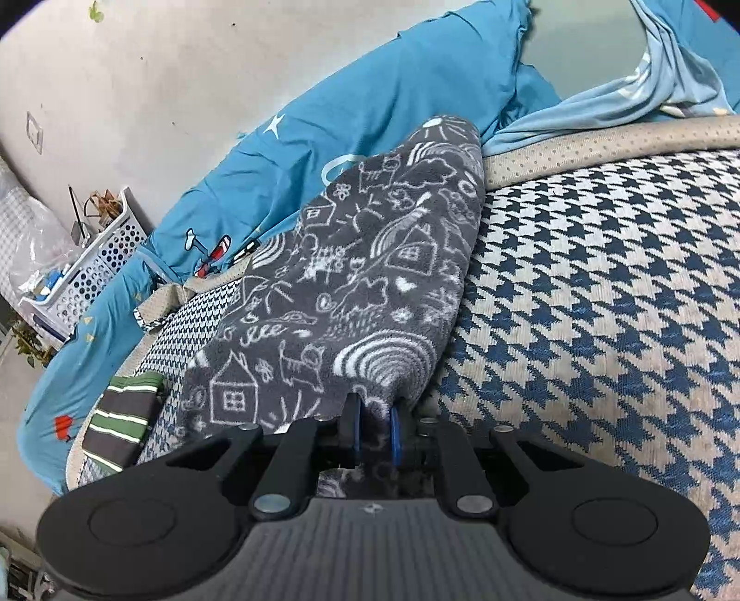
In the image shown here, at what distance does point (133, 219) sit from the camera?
744mm

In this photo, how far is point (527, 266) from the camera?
8.05 inches

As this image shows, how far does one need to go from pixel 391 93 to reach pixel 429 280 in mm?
241

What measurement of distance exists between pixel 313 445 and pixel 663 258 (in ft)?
0.664

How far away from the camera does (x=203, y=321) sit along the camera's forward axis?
0.510m

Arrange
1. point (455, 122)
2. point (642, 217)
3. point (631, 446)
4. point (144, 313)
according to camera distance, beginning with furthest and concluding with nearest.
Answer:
point (144, 313), point (455, 122), point (642, 217), point (631, 446)

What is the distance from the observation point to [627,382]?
0.127 m

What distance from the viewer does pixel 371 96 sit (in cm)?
31.3

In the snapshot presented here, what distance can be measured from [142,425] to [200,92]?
54.8cm

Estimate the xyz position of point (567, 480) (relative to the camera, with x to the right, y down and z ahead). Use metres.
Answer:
(0.043, 0.035, 0.061)

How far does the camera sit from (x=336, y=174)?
1.281ft

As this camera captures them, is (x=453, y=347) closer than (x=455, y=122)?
Yes

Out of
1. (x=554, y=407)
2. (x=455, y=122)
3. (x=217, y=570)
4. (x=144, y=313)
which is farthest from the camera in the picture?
(x=144, y=313)

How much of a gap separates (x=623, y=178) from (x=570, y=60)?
12.4 cm

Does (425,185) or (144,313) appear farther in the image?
(144,313)

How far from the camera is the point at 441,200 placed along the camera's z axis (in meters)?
0.213

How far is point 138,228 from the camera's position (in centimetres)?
76.0

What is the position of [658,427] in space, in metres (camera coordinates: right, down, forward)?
(0.124, 0.046, 0.106)

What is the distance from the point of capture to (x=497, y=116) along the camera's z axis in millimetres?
262

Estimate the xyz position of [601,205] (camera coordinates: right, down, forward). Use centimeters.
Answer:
(15.9, -8.1, 19.3)

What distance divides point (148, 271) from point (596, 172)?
836mm

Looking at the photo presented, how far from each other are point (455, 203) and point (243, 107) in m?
0.457
